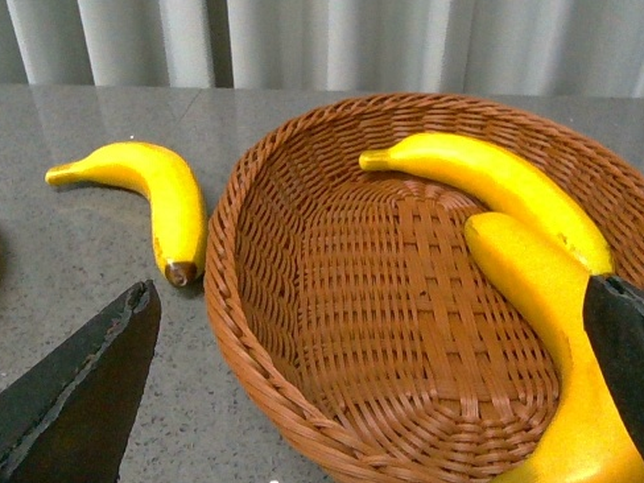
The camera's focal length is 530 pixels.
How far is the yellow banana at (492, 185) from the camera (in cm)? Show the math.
True size ≈ 15.7 cm
Endpoints: (398, 143), (601, 234)
Size in the image = √((601 - 398)² + (234 - 143)²) = 222 px
Depth = focal length · true size / size in the image = 530 · 15.7 / 222 = 37.5 cm
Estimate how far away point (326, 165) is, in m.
0.409
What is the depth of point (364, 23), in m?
0.616
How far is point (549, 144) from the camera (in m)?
0.383
